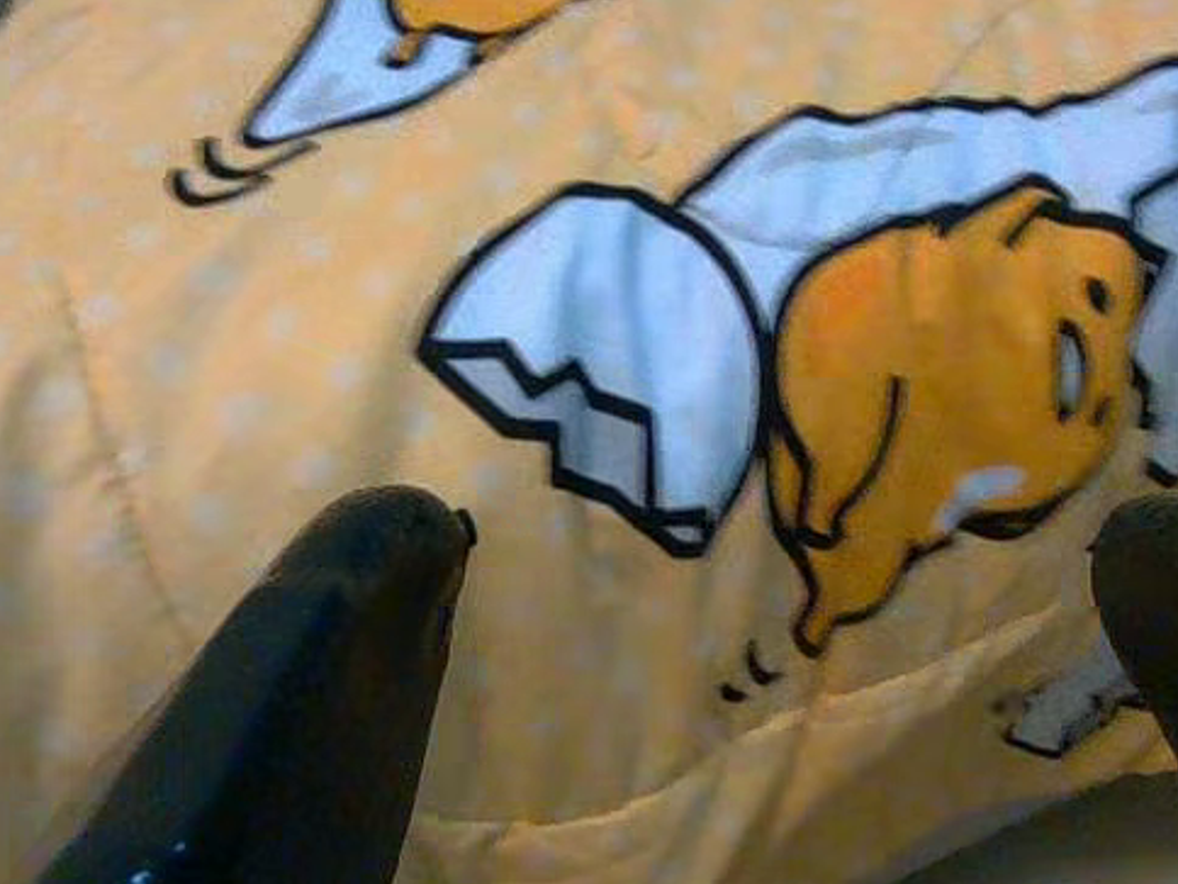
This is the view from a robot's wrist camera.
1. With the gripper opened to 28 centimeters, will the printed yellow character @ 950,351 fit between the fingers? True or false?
true
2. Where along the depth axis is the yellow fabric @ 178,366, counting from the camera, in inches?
10.7 inches
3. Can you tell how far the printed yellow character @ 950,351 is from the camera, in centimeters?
31.7 centimeters
